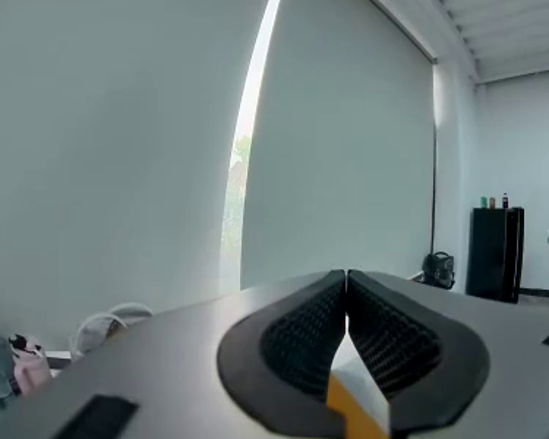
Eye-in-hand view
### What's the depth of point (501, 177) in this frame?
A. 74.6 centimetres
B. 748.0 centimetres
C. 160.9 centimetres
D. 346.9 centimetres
C.

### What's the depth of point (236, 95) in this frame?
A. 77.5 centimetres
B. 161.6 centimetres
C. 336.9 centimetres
A.

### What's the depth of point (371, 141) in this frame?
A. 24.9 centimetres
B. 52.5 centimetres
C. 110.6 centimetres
C.

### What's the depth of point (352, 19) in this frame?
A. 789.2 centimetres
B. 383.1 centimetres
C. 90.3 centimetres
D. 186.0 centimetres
C.

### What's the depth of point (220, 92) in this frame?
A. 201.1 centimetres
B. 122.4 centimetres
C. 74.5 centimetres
C.

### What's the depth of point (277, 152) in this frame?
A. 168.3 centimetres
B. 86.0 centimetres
B.

